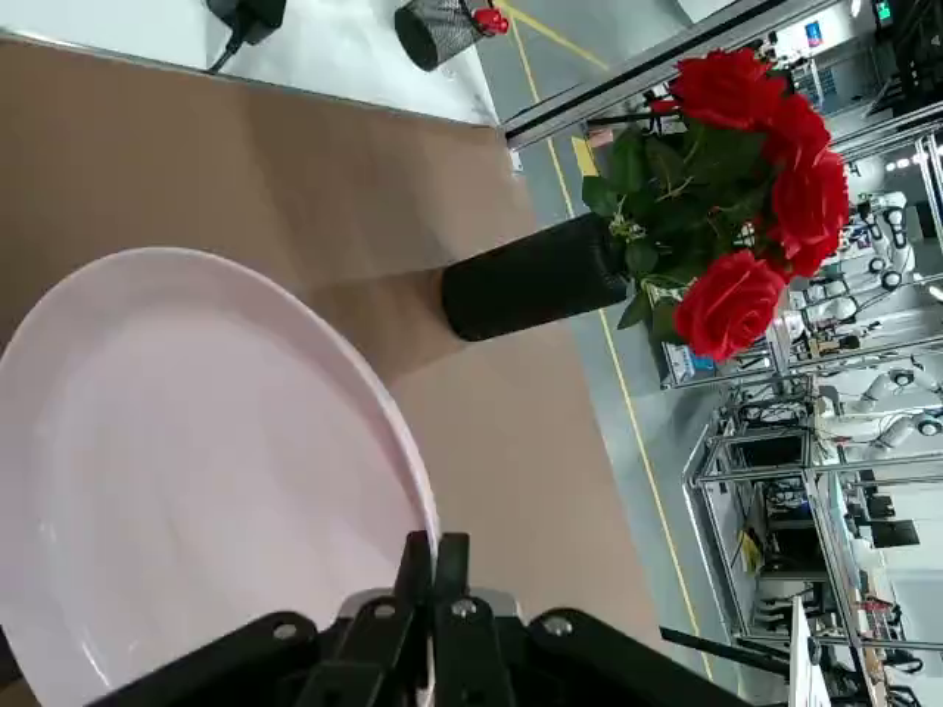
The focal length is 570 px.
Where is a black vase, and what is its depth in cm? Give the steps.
Pixel: (565, 271)
Endpoints: (442, 304), (624, 252)
Apparent span = √((624 - 442)² + (304 - 252)²) = 189 px
Real span ≈ 20.2 cm
Depth = focal length × real span / apparent span = 570 × 20.2 / 189 = 60.9 cm
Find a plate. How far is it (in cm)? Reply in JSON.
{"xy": [211, 464], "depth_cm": 18.5}
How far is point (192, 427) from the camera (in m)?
0.183
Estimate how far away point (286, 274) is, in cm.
46.9
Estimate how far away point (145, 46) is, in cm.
41.0
